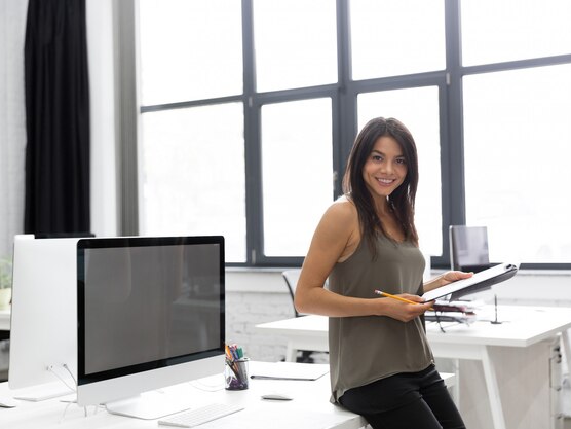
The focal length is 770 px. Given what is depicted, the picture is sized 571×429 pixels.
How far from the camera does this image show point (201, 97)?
225 inches

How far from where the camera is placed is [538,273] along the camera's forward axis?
443 centimetres

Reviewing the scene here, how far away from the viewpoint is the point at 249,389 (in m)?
2.25

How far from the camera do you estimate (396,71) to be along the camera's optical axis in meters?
5.02

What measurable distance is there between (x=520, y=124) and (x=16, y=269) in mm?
3438

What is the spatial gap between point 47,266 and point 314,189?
3.39 metres

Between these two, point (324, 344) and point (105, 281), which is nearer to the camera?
point (105, 281)

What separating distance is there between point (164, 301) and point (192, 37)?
4.04m

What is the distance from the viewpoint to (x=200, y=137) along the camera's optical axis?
18.8 feet

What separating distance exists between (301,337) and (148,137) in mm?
3038

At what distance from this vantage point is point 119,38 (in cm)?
600

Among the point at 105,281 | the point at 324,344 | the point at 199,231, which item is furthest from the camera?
the point at 199,231

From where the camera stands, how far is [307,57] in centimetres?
533

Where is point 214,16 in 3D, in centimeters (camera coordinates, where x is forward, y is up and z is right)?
(569, 145, -52)

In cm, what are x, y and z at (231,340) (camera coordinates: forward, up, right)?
(548, -89, -38)

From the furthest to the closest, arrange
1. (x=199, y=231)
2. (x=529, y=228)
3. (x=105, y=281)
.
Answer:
(x=199, y=231) > (x=529, y=228) > (x=105, y=281)

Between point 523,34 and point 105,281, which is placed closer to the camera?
point 105,281

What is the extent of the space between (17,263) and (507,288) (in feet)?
10.6

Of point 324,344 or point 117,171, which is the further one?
point 117,171

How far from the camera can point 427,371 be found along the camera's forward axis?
199cm

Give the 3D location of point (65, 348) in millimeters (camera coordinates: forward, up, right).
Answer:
(2100, -363, -599)

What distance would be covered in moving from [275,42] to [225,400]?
12.3ft

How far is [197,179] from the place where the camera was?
5.76m
